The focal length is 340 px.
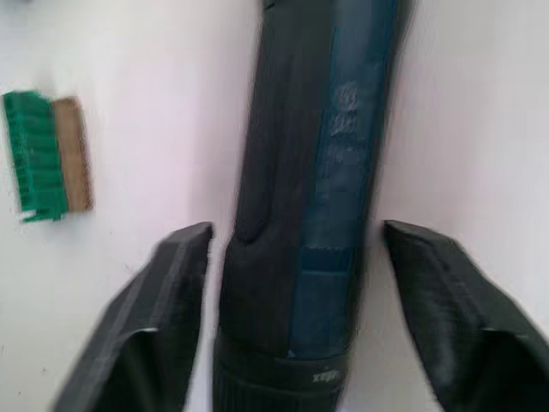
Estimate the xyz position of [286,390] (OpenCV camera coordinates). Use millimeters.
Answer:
(3, 46, 82)

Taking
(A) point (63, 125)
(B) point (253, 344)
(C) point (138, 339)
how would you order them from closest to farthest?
(C) point (138, 339), (B) point (253, 344), (A) point (63, 125)

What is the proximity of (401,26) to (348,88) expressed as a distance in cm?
3.1

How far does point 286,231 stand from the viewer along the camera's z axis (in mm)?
79

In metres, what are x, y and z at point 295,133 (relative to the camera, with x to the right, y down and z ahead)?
(0.005, -0.016, 0.077)

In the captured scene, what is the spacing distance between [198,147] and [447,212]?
81 millimetres

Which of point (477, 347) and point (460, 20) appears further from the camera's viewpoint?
point (460, 20)

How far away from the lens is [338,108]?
7.2 cm

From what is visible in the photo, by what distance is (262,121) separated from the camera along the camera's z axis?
8.4 cm

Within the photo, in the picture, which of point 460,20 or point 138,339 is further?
point 460,20

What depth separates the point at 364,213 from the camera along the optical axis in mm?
79

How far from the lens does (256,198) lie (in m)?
0.083

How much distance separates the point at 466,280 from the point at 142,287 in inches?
2.56

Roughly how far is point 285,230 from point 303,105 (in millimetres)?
29

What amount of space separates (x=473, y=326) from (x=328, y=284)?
0.030m

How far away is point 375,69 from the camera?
0.077 meters

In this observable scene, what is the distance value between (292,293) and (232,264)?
1.8cm

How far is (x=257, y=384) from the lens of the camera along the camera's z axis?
84mm

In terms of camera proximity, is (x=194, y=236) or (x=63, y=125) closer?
(x=194, y=236)

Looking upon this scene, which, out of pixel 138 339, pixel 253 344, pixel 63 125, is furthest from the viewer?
pixel 63 125

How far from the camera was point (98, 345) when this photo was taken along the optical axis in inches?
2.33

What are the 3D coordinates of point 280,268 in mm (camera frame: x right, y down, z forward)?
(1, 15, 80)

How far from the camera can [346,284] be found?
0.266 feet
